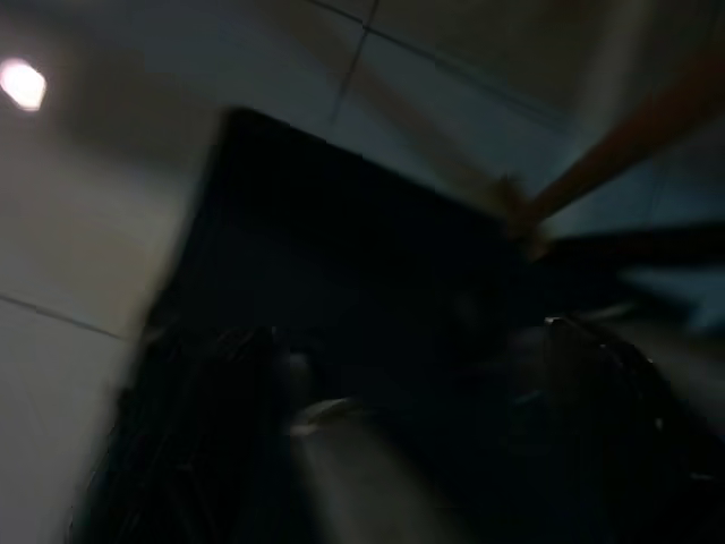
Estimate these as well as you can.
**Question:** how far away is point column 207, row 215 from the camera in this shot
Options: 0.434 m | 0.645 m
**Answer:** 0.645 m

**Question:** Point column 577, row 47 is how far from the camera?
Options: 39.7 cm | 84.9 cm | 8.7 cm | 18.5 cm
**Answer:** 84.9 cm

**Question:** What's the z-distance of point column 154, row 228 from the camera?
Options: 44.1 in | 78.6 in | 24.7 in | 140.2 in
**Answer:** 24.7 in

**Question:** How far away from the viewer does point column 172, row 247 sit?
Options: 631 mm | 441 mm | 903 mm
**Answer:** 631 mm

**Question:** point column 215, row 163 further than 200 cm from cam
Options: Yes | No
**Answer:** No

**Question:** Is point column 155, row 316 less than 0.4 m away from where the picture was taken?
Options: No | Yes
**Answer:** No

